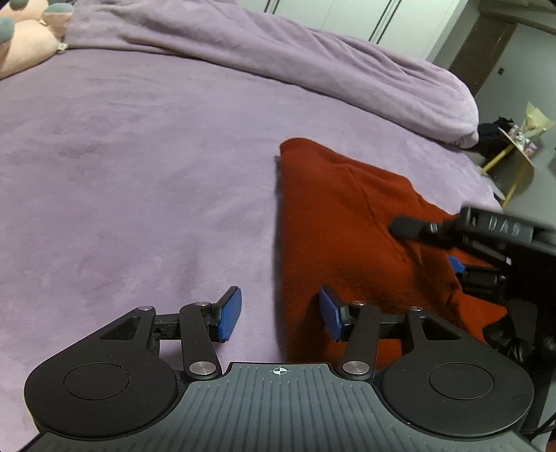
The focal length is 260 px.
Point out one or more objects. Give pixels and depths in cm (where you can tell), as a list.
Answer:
- small yellow-legged side table [519, 148]
- dark red knitted garment [348, 223]
- purple bedspread [139, 174]: 22.4 cm
- bunched purple duvet [278, 59]: 49.6 cm

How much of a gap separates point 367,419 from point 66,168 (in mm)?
301

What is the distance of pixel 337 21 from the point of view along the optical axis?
1.43 meters

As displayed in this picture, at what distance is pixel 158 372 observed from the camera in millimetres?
55

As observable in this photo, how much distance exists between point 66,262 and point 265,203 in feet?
0.62

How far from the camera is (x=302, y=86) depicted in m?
0.53

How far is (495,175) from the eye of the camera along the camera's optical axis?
1713 mm

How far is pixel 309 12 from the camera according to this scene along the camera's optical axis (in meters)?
1.40

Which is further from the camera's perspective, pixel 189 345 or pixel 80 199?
pixel 80 199

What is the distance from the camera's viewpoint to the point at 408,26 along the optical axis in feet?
4.36

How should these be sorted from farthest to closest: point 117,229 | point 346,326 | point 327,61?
point 327,61, point 117,229, point 346,326

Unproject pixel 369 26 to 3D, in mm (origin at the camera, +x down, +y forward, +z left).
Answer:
(-1525, 1413, -665)

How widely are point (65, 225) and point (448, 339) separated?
0.26 m

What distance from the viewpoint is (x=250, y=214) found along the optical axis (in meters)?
0.24

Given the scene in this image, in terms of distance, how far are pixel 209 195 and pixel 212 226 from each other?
38 millimetres

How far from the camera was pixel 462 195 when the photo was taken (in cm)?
46.7

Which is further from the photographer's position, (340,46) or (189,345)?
(340,46)

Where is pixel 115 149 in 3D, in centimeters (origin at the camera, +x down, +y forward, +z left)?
(-8.9, 23.3, 18.1)
